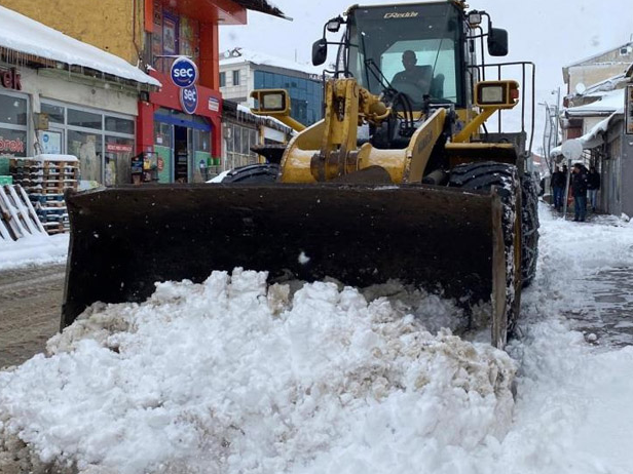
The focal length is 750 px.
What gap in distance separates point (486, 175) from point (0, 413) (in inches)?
124

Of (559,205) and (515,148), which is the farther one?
(559,205)

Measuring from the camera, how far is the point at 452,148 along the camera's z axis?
18.5ft

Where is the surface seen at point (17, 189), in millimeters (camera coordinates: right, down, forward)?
(-5095, -816, 13081)

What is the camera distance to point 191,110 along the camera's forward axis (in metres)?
20.7

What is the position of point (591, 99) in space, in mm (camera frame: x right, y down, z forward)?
(13773, -6927, 37140)

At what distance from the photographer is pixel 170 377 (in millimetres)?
3394

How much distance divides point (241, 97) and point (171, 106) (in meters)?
30.7

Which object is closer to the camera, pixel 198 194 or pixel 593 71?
pixel 198 194

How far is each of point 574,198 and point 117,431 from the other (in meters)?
17.4

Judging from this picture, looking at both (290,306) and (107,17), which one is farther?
(107,17)

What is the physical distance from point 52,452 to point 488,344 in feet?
6.97

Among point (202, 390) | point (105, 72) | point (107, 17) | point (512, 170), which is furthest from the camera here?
point (107, 17)

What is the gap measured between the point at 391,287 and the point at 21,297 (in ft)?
14.5

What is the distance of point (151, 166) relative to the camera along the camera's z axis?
61.5 feet

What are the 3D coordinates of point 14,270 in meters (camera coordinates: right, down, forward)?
(-3.73, 0.41, 9.47)

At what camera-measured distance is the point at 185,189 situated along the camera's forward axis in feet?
14.0

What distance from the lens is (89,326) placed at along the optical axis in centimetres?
407

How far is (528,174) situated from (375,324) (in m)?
4.06

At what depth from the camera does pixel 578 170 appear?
19.0 meters

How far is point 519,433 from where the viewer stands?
10.5ft

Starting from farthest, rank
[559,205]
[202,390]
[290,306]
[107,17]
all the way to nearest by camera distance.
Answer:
[559,205] > [107,17] > [290,306] > [202,390]

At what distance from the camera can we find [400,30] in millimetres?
6605
